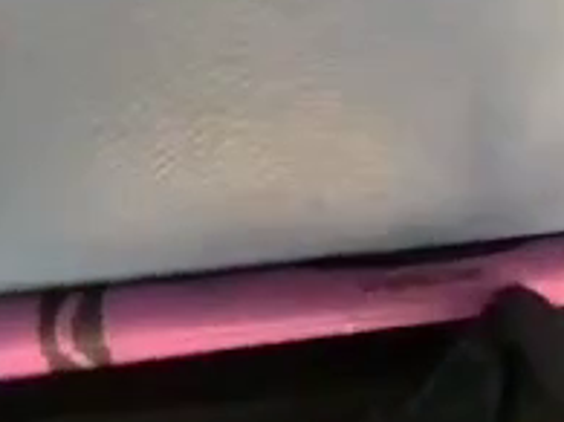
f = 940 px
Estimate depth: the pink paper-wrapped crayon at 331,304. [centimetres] Its depth is about 10.0 cm.
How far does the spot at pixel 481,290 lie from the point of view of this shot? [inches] I'd estimate 4.0 in.
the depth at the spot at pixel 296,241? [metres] Close to 0.102 m.
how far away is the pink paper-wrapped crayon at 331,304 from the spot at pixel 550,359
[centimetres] Close to 2.6 cm.
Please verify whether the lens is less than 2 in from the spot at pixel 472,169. no
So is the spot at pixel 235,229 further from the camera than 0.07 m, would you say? yes
